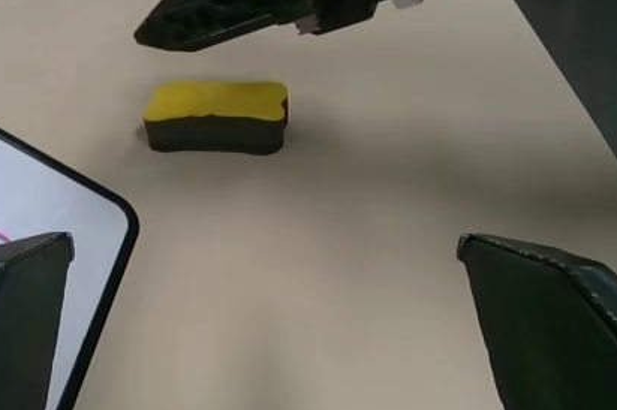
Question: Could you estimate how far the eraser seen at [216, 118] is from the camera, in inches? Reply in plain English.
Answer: Along the camera's viewing axis, the eraser seen at [216, 118] is 11.5 inches out.

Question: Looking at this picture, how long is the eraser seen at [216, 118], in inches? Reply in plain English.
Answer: From one end to the other, the eraser seen at [216, 118] is roughly 2.9 inches.

